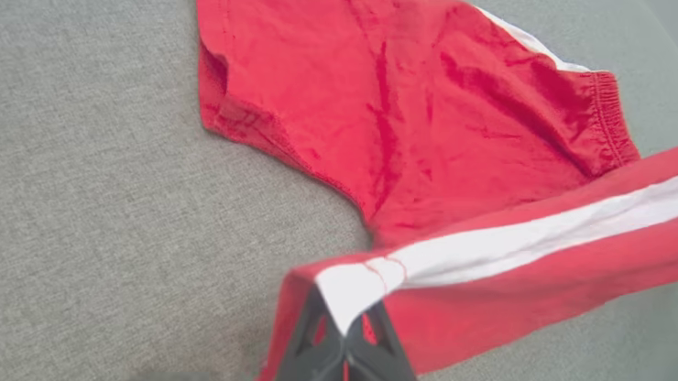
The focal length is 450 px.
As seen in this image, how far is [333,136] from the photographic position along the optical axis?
257 millimetres

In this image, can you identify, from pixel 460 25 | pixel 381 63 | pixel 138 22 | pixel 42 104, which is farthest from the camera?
pixel 460 25

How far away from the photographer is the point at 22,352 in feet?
0.547

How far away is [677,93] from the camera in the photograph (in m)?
0.465

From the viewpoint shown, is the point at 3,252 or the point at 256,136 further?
the point at 256,136

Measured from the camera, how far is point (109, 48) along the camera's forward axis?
233 mm

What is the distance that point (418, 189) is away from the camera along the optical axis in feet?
0.851

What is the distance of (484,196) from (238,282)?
6.15 inches

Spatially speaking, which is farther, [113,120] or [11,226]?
[113,120]

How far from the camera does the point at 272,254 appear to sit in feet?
0.714

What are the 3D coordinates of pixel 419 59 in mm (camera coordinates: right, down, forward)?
(50, -82, 291)

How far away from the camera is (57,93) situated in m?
0.213

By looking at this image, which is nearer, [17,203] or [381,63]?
[17,203]

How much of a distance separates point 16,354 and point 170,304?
57mm

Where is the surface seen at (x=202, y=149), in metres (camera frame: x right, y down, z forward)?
(-0.067, -0.019, 0.226)

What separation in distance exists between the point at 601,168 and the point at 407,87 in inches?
6.04

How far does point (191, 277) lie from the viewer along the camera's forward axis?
199 millimetres

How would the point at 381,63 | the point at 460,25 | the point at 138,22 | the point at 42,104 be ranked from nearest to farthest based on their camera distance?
the point at 42,104
the point at 138,22
the point at 381,63
the point at 460,25

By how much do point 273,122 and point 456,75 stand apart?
140mm

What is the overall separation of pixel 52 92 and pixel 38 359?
119 mm

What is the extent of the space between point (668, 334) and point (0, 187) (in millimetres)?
434

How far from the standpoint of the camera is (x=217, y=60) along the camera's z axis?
0.815 ft

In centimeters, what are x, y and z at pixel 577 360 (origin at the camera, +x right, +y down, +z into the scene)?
(15.3, 10.9, 27.8)
